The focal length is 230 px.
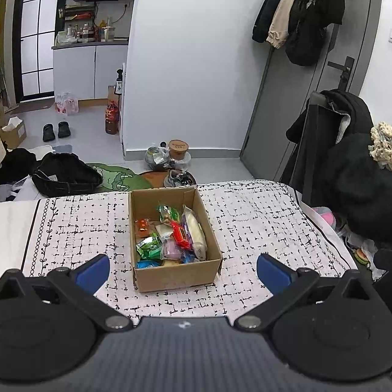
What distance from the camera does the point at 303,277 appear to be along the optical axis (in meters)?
0.085

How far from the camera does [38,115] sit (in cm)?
196.7

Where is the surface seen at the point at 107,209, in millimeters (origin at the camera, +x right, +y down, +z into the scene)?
(-226, 36, 549)

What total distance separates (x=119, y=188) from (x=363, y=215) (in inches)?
48.19

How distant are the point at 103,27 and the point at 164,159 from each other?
71.82 inches

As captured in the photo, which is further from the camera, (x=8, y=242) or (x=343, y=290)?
(x=8, y=242)

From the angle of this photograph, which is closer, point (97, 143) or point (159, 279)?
point (159, 279)

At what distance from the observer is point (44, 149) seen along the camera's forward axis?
1434mm

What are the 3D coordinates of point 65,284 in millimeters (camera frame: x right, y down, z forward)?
(-51, 35, 73)

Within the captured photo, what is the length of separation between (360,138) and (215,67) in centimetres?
106.8

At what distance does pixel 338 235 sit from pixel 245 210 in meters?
0.334

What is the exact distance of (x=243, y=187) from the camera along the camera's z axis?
71.0 centimetres

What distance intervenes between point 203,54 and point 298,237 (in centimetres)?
123.3

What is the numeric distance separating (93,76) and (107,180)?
153.0 cm

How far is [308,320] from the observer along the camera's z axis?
5.5 centimetres

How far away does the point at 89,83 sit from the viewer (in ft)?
6.846

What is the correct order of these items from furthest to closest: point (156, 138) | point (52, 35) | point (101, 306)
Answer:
1. point (52, 35)
2. point (156, 138)
3. point (101, 306)

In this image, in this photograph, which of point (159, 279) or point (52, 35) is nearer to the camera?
point (159, 279)

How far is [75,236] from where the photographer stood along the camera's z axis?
46.9 cm

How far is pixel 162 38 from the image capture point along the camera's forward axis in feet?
3.633

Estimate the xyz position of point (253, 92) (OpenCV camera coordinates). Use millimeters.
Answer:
(428, -763, 1506)

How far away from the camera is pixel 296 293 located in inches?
2.90

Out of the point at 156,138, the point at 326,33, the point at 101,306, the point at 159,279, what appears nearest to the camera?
the point at 101,306
